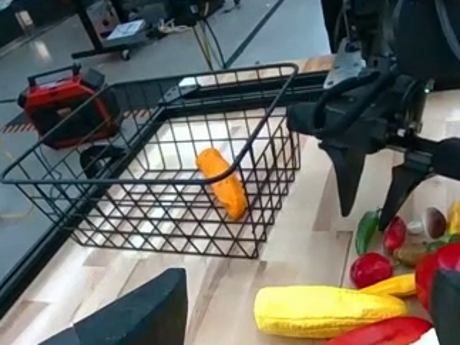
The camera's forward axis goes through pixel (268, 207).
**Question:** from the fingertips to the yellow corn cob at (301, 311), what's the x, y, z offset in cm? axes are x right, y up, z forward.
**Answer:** 1.5, -6.2, 24.8

